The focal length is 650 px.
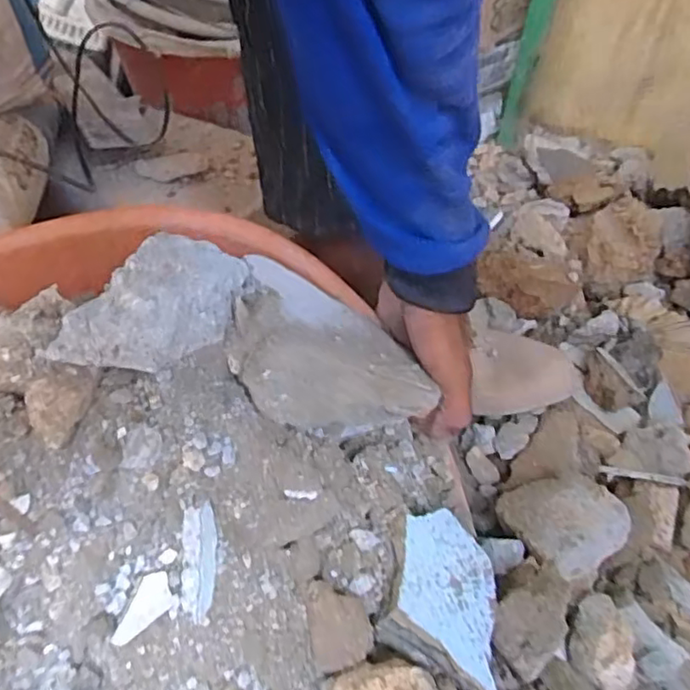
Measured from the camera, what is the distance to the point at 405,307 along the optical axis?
437 millimetres

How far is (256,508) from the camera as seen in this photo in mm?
360

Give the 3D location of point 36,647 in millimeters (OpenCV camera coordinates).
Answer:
(-156, 152, 325)

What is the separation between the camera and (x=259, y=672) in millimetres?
340

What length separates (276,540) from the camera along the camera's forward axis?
0.360 metres

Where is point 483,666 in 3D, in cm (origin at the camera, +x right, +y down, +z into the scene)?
(7.6, 17.7, 35.6)

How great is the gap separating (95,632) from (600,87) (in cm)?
98.6

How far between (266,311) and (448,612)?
0.670 ft

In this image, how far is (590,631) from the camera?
1.286 feet

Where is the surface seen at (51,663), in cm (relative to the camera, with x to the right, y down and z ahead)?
(-14.8, 16.0, 32.5)

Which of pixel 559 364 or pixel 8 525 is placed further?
pixel 559 364

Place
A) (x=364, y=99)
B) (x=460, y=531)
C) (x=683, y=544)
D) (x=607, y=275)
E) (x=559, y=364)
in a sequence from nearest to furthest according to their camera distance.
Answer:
(x=364, y=99), (x=460, y=531), (x=683, y=544), (x=559, y=364), (x=607, y=275)

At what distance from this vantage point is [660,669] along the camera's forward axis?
0.397 meters

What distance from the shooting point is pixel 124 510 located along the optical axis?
34.9 centimetres

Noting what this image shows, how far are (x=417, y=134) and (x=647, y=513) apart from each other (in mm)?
317

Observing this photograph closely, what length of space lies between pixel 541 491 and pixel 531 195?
1.835ft

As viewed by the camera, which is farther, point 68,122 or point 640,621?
point 68,122

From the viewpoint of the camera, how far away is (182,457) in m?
0.360

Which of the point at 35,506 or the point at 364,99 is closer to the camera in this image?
the point at 364,99

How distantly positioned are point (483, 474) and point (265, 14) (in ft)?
1.203

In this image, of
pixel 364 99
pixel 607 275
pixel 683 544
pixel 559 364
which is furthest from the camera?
pixel 607 275

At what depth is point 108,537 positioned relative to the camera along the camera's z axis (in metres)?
0.345

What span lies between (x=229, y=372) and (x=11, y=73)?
1.423 ft
